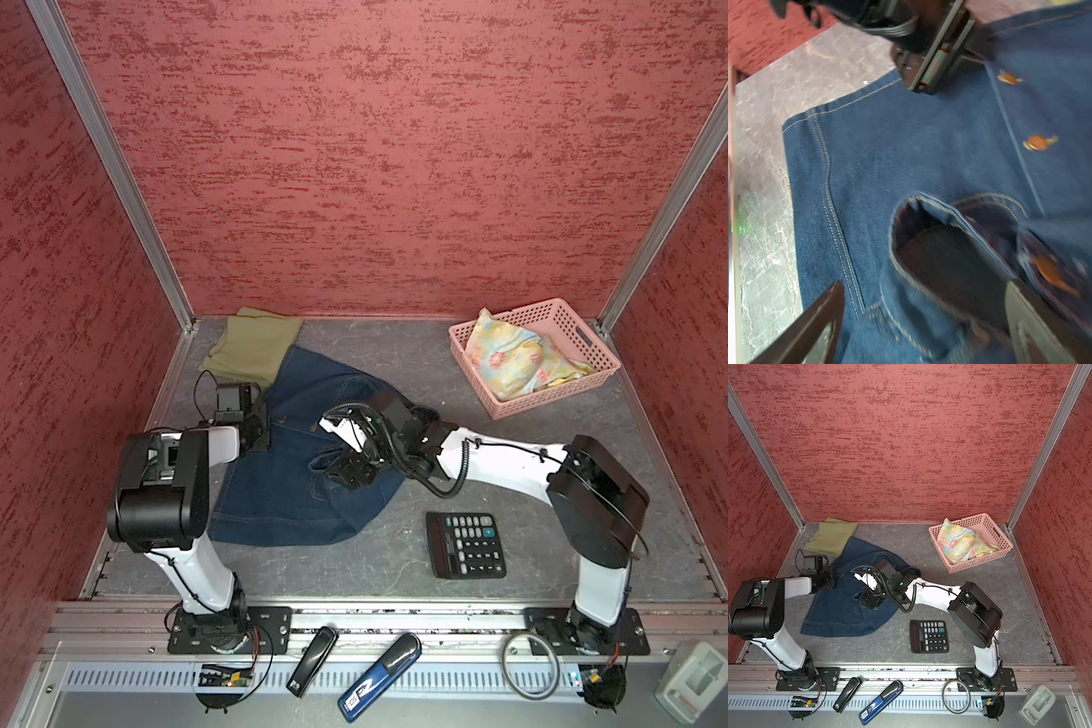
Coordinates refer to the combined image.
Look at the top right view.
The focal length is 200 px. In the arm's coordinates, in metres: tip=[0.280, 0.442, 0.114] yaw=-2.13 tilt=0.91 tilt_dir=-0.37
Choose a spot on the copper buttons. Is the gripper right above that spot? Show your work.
Copper buttons: at (1039, 143)
Spot straight below the gripper: (947, 287)
Error right in the picture ≈ 0.091 m
Error up in the picture ≈ 0.113 m
Picture right, in the arm's axes = (cos(yaw), sin(yaw)) = (cos(-2.13), sin(-2.13)) = (-0.531, -0.848)
Picture up, in the arm's axes = (-sin(yaw), cos(yaw)) = (0.848, -0.531)
Move = error right × picture right + error up × picture up = 0.091 × (-0.531, -0.848) + 0.113 × (0.848, -0.531) = (0.048, -0.137) m
Goal = tip + move = (0.280, 0.442) + (0.048, -0.137) = (0.328, 0.305) m
Length of the move = √(0.048² + (-0.137)²) = 0.145 m
Lined up (within 0.02 m)? 0.145 ≥ 0.02, so no
